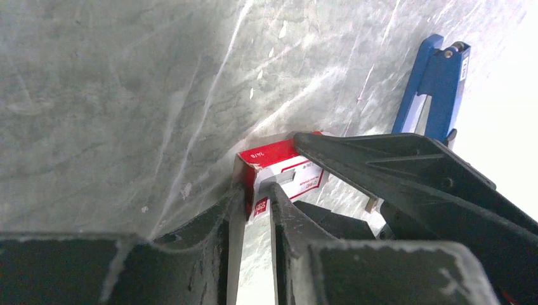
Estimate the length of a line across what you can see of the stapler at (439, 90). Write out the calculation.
Real size ≈ 5.0 cm
Endpoints: (407, 81), (462, 97)
Apparent size = sqrt((462 - 407)^2 + (97 - 81)^2) = 57 px
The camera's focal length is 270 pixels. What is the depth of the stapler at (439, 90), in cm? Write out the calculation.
Depth = focal length * real size / apparent size = 270 * 5.0 / 57 = 23.7 cm
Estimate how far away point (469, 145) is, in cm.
69.8
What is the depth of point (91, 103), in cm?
8.0
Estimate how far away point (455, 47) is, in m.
0.23
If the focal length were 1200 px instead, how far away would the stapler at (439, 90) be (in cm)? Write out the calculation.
Depth = focal length * real size / apparent size = 1200 * 5.0 / 57 = 105.3 cm
